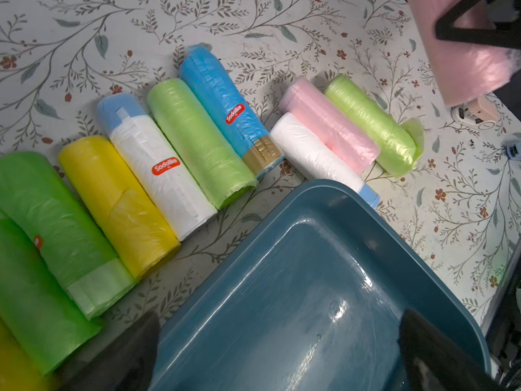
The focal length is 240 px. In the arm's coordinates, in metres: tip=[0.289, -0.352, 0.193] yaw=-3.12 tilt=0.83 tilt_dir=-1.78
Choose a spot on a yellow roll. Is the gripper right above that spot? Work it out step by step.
Yellow roll: pixel (132, 222)
Where the gripper would land: (237, 292)
Offset right in the image ≈ -0.099 m
Offset up in the image ≈ 0.057 m
Image right, in the arm's axes = (cos(yaw), sin(yaw)) = (cos(-3.12), sin(-3.12)) = (-1.000, -0.022)
Image up, in the arm's axes = (-sin(yaw), cos(yaw)) = (0.022, -1.000)
Move = offset right · image right + offset up · image up = -0.099 · (-1.000, -0.022) + 0.057 · (0.022, -1.000) = (0.100, -0.055) m
New position = tip + move = (0.289, -0.352) + (0.100, -0.055) = (0.389, -0.407) m
Length of the move = √(0.100² + (-0.055)²) = 0.114 m
Lined up (within 0.02 m)? 0.114 ≥ 0.02, so no
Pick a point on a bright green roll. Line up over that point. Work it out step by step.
Bright green roll: pixel (399, 141)
Where the gripper would land: (237, 292)
Offset right in the image ≈ 0.188 m
Offset up in the image ≈ 0.163 m
Image right, in the arm's axes = (cos(yaw), sin(yaw)) = (cos(-3.12), sin(-3.12)) = (-1.000, -0.022)
Image up, in the arm's axes = (-sin(yaw), cos(yaw)) = (0.022, -1.000)
Move = offset right · image right + offset up · image up = 0.188 · (-1.000, -0.022) + 0.163 · (0.022, -1.000) = (-0.184, -0.167) m
New position = tip + move = (0.289, -0.352) + (-0.184, -0.167) = (0.105, -0.519) m
Length of the move = √((-0.184)² + (-0.167)²) = 0.248 m
Already lined up (within 0.02 m)? 0.248 ≥ 0.02, so no
